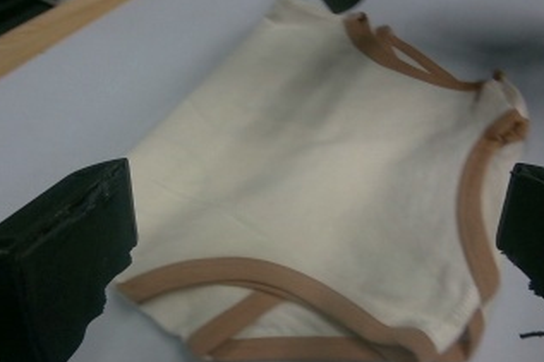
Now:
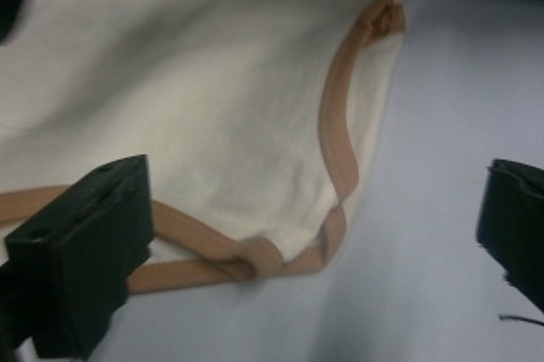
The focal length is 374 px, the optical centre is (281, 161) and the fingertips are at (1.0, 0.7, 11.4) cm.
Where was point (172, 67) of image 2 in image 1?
[318, 157]
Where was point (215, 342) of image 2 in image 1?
out of view
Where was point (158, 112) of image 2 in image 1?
[311, 198]
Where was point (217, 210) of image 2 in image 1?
[370, 295]
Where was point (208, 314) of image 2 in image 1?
out of view
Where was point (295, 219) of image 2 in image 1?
[442, 315]
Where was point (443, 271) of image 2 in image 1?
out of view
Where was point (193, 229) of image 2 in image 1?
[349, 310]
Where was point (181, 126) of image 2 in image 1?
[332, 213]
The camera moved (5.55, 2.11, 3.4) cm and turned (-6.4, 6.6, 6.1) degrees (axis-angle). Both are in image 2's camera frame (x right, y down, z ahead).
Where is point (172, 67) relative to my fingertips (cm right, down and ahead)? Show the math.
In image 1: (318, 157)
Lens distortion: small
Corrected for the turn = (318, 157) rotated by (6.4, -6.6, -6.1) degrees = (272, 114)
Parallax in x = 272 - 172 = 100 px
Pixels from centre = 272 - 281 = -9 px
Depth = (focal length * move right - pixels from centre * move ahead) / parallax = (374 * 5.55 - (-9) * 3.4) / 100 = (2075.7 - (-30.6)) / 100 = 2106.3 / 100 = 21.1 cm
Right of the camera = (x - centre x) * depth / focal length = (172 - 281) * 21.1 / 374 = -6.1 cm
Down from the camera = (y - centre y) * depth / focal length = (67 - 161) * 21.1 / 374 = -5.3 cm
Offset = (right, down, depth) - fingertips = (-6.1, -5.3, 21.1) - (1.0, 0.7, 11.4) = (-7.1, -6.0, 9.7) cm
If I closed now, would that point be between the fingertips? no
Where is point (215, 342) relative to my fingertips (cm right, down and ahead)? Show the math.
In image 1: out of view, so can't triangulate
Depth: about 13.2 cm
Right of the camera = (x - centre x) * depth / focal length = (215 - 281) * 13.2 / 374 = -2.3 cm
Down from the camera = (y - centre y) * depth / focal length = (342 - 161) * 13.2 / 374 = 6.4 cm
Offset = (right, down, depth) - fingertips = (-2.3, 6.4, 13.2) - (1.0, 0.7, 11.4) = (-3.3, 5.7, 1.8) cm
If I closed now, would that point be between the fingertips? no
